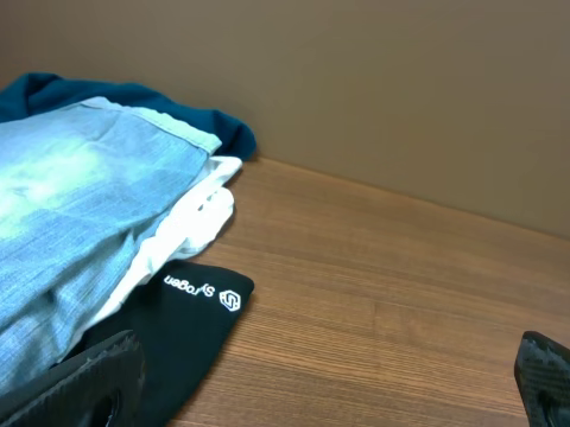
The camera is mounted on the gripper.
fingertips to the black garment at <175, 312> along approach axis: 16.5 cm
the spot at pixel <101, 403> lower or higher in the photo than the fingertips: lower
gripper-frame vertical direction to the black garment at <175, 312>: down
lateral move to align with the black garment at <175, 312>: left 12.4 cm
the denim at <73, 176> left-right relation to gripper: left
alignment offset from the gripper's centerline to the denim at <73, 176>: left 23.4 cm, down 4.8 cm
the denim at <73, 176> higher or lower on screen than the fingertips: higher
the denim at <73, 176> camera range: 34.4 cm
